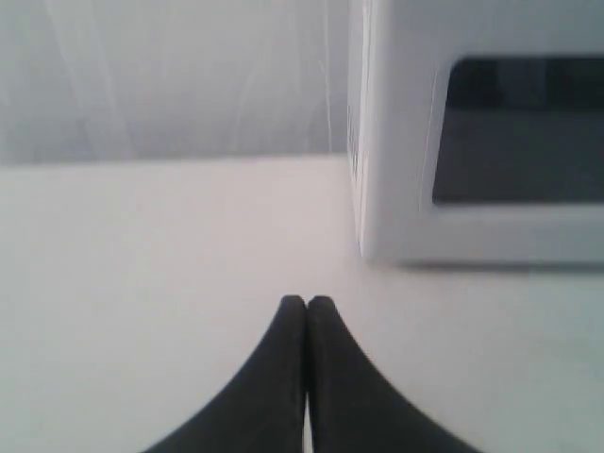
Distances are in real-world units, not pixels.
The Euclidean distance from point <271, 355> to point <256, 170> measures 570 millimeters.
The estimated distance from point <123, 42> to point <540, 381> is 616 millimeters.
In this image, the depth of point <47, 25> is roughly 626 millimeters.
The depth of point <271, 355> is 86 millimeters.
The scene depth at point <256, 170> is 648 millimeters.
